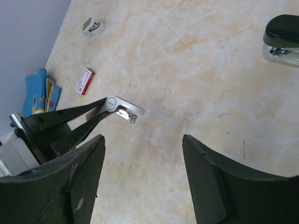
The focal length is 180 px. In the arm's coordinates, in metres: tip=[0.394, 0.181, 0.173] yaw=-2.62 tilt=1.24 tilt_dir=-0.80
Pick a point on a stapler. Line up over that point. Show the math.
Stapler: pixel (281, 40)
Going straight down, the gripper lands at: (208, 151)
Gap right in the image ≈ 0.110 m
Gap up in the image ≈ 0.107 m
Image right, in the arm's axes = (cos(yaw), sin(yaw)) = (cos(-2.62), sin(-2.62)) = (-0.867, -0.498)
Image up, in the arm's axes = (-sin(yaw), cos(yaw)) = (0.498, -0.867)
Move = gap right · image right + gap up · image up = 0.110 · (-0.867, -0.498) + 0.107 · (0.498, -0.867) = (-0.042, -0.148) m
New position = tip + move = (0.394, 0.181) + (-0.042, -0.148) = (0.352, 0.033) m
Length of the move = √((-0.042)² + (-0.148)²) = 0.154 m
Lined up before moving (within 0.02 m)? 0.154 ≥ 0.02, so no
